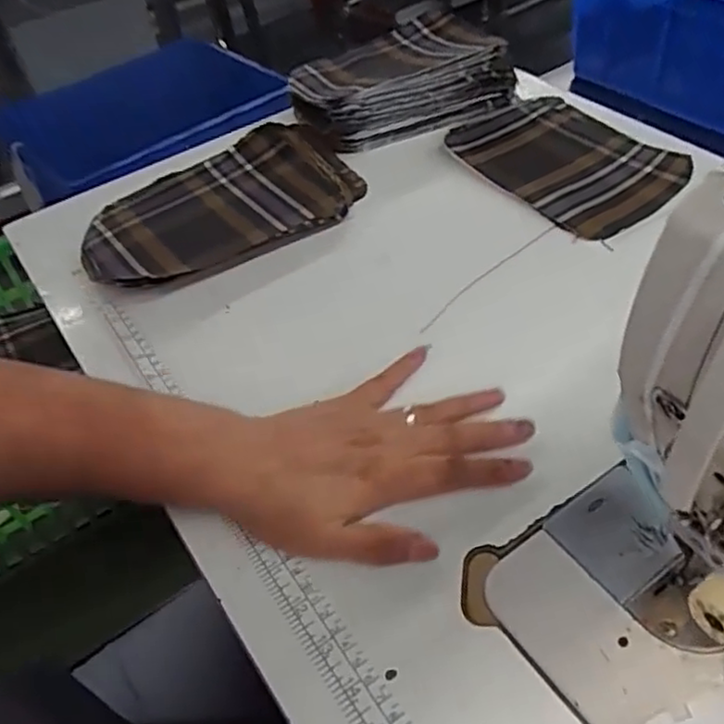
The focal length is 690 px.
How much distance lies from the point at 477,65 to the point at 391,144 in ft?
0.366

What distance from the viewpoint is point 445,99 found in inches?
25.73

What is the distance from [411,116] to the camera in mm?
643

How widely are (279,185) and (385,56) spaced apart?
0.699 feet

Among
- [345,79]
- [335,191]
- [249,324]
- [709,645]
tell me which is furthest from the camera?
[345,79]

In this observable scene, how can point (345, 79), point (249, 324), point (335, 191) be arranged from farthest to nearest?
point (345, 79)
point (335, 191)
point (249, 324)

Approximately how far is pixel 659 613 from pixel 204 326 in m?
0.366

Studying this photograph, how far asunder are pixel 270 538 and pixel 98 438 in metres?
0.105

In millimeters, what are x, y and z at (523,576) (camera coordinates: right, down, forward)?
(83, 110, 354)

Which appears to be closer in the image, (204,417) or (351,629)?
(351,629)

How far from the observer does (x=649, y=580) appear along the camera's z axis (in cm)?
34.3

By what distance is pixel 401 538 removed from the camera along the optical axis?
35.7 centimetres

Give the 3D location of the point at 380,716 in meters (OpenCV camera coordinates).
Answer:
(0.009, 0.161, 0.313)

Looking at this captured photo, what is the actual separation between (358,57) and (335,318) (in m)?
0.327

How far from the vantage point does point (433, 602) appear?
346 millimetres

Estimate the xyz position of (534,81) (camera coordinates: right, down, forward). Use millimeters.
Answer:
(178, -289, 713)

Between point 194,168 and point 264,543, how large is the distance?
375 mm

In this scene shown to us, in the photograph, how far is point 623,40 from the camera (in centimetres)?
117.4

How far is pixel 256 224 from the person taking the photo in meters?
0.561

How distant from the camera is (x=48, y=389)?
37.2cm

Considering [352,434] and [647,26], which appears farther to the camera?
[647,26]

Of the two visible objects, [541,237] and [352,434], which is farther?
[541,237]

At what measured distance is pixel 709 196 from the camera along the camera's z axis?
0.659 ft
